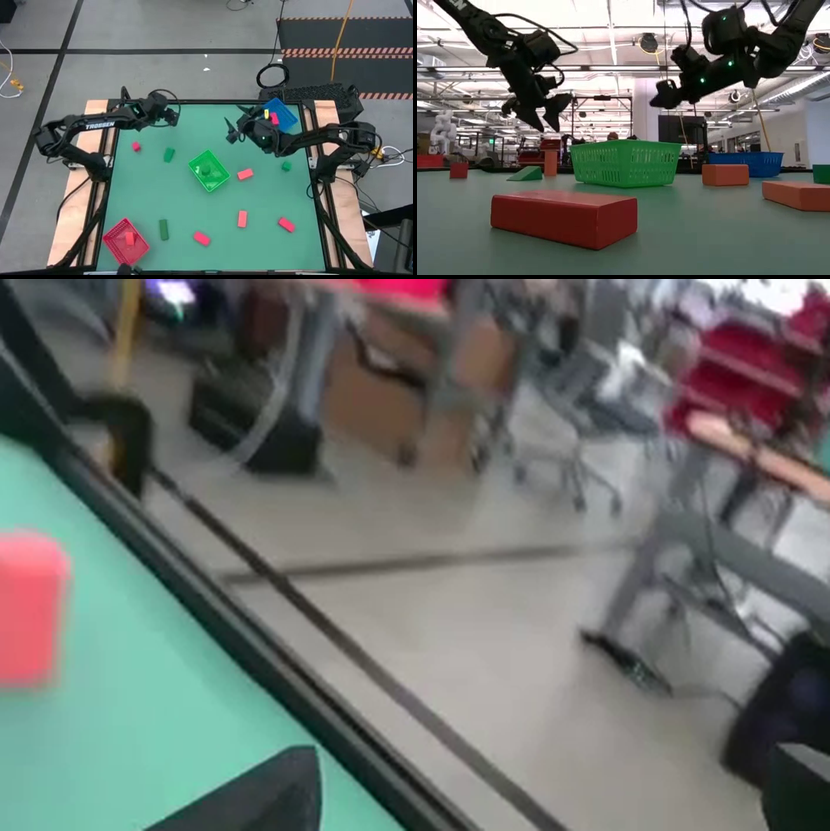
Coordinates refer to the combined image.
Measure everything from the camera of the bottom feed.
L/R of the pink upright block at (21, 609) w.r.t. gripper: Left
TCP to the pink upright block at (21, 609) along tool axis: 198 mm
